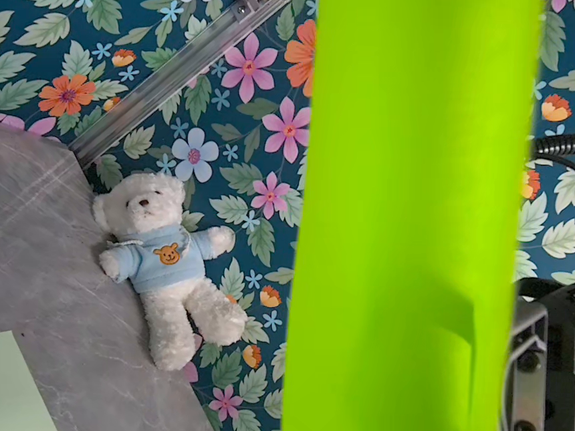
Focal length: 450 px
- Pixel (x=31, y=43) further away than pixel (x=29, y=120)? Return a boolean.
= false
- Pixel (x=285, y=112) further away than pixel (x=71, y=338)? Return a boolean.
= true
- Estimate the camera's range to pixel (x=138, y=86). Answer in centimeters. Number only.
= 82.3
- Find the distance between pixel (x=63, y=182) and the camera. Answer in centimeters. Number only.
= 73.2
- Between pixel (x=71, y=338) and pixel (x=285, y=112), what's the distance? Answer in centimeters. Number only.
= 46.2
